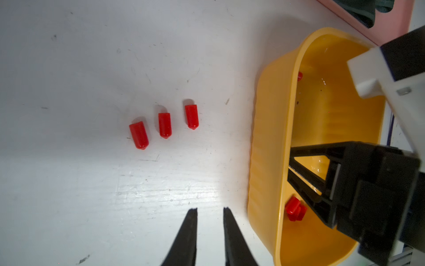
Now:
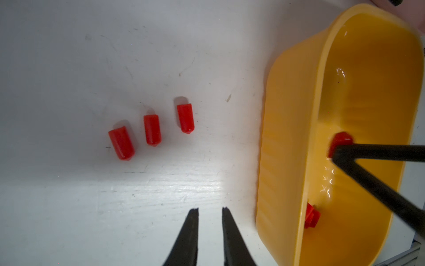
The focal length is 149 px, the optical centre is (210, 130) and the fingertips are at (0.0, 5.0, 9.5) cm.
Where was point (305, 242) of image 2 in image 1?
[292, 233]
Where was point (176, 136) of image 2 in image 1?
[184, 131]
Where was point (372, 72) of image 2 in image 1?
[347, 82]
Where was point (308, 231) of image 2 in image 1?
[294, 224]
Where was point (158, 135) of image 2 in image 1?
[169, 130]
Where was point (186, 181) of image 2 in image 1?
[190, 171]
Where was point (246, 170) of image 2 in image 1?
[241, 164]
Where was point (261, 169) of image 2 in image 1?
[251, 163]
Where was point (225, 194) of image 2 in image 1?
[223, 184]
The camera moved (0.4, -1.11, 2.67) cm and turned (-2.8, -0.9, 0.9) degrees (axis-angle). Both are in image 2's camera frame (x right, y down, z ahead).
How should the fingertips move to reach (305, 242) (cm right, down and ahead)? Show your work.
Match in image 1: (292, 233)
Lens distortion: small
Corrected for the turn = (292, 233) rotated by (2.8, 0.9, -0.9) degrees = (294, 222)
Parallax in y = 222 − 242 = -20 px
Pixels from centre = 222 − 130 = 92 px
Depth = (focal length × move down − pixels from centre × move ahead) / parallax = (149 × (-1.11) − 92 × 2.67) / (-20) = (-165.39 − 245.64) / (-20) = -411.03 / (-20) = 20.6 cm
Right of the camera ≈ 13.2 cm
Down from the camera ≈ 14.5 cm
From the fingertips = (right, down, depth) − fingertips = (13.2, 14.5, 20.6) − (0.0, 5.0, 9.5) = (13.2, 9.5, 11.1) cm
Is that point where the fingertips would close? no
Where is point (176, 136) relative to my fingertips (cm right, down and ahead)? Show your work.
Match in image 1: (184, 131)
Lens distortion: small
Corrected for the turn = (184, 131) rotated by (2.8, 0.9, -0.9) degrees = (186, 124)
Parallax in y = 124 − 136 = -12 px
Pixels from centre = 124 − 130 = -6 px
Depth = (focal length × move down − pixels from centre × move ahead) / parallax = (149 × (-1.11) − (-6) × 2.67) / (-12) = (-165.39 − (-16.02)) / (-12) = -149.37 / (-12) = 12.4 cm
Right of the camera = (x − centre x) × depth / focal length = (176 − 210) × 12.4 / 149 = -2.8 cm
Down from the camera = (y − centre y) × depth / focal length = (136 − 130) × 12.4 / 149 = 0.5 cm
From the fingertips = (right, down, depth) − fingertips = (-2.8, 0.5, 12.4) − (0.0, 5.0, 9.5) = (-2.8, -4.5, 2.9) cm
Is that point where the fingertips would close? no
